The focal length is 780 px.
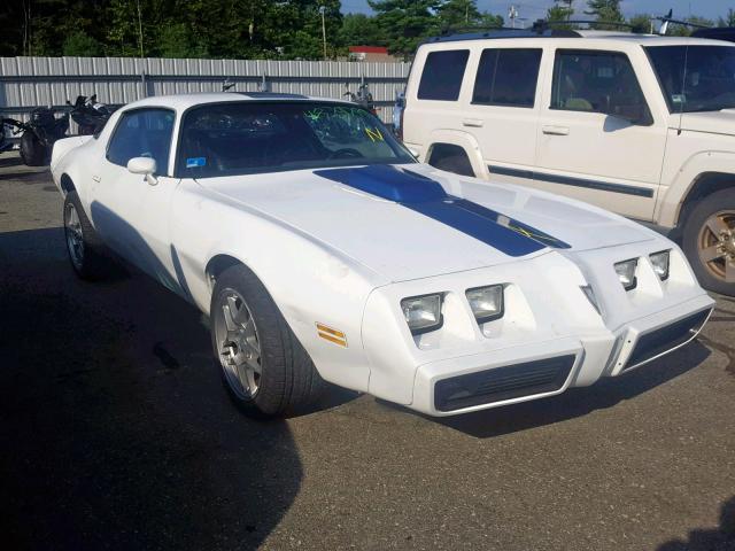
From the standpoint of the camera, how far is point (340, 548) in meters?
2.63

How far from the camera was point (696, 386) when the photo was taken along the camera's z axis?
13.1ft

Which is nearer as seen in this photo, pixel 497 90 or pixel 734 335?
pixel 734 335

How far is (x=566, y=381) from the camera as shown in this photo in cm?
304

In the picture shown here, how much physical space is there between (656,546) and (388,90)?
17906mm

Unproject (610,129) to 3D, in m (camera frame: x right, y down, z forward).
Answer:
(1.82, -1.10, 5.87)

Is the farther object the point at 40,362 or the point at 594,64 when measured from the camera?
the point at 594,64

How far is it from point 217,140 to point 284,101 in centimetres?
53

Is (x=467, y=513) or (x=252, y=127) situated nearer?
(x=467, y=513)

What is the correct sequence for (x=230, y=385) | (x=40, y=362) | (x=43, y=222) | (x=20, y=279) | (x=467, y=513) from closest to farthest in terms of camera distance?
(x=467, y=513) → (x=230, y=385) → (x=40, y=362) → (x=20, y=279) → (x=43, y=222)

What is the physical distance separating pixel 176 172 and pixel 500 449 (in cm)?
224

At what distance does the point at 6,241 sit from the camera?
7.36 m

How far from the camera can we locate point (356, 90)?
19.1m

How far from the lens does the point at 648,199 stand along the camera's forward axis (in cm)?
580

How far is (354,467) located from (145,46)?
2966cm

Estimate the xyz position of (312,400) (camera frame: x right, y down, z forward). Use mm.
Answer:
(-235, 538, 3387)

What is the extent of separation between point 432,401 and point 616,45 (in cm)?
423

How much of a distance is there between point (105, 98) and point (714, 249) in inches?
537

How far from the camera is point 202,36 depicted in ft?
105

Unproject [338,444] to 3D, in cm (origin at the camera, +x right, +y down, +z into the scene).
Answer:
(-12, 72, 334)

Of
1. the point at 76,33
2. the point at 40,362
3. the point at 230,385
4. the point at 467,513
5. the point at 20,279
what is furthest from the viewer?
the point at 76,33

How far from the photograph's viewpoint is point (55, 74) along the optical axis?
15.4 meters

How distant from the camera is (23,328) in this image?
15.9 feet
